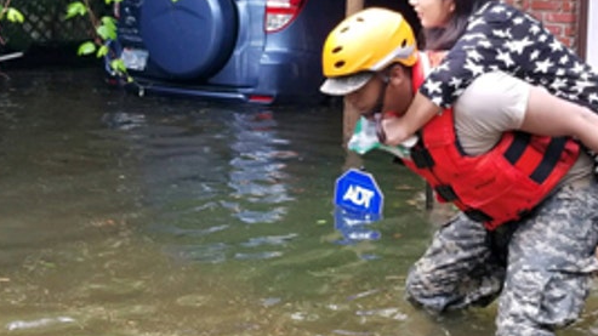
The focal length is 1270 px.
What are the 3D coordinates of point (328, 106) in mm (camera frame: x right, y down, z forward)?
(259, -546, 11213)

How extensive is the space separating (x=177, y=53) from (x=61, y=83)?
2.70 m

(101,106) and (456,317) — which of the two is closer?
(456,317)

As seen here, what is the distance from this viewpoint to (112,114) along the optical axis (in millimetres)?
10796

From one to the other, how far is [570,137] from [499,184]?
0.92 ft

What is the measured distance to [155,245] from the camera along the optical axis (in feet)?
20.7

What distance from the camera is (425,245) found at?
6.23 metres

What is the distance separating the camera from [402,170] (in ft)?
27.7

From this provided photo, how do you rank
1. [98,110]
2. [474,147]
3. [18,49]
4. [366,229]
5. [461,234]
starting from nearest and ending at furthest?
[474,147] → [461,234] → [366,229] → [98,110] → [18,49]

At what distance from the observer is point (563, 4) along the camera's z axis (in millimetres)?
9350

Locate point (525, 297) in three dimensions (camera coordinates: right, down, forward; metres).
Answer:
(0.75, 0.43, 4.15)

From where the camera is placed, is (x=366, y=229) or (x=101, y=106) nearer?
(x=366, y=229)

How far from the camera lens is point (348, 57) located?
3.79 metres

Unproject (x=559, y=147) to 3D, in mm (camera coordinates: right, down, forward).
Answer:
(840, -64, 4034)

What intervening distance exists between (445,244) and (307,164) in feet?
12.4

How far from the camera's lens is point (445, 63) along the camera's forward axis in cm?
388

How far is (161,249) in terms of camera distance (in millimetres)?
6239

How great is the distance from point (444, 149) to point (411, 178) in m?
4.16

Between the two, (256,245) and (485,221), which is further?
(256,245)

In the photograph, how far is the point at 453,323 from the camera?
4826mm

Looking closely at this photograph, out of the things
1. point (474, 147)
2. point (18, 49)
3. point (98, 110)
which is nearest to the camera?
point (474, 147)

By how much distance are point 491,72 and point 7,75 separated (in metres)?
10.3

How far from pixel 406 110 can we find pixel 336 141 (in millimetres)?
5462
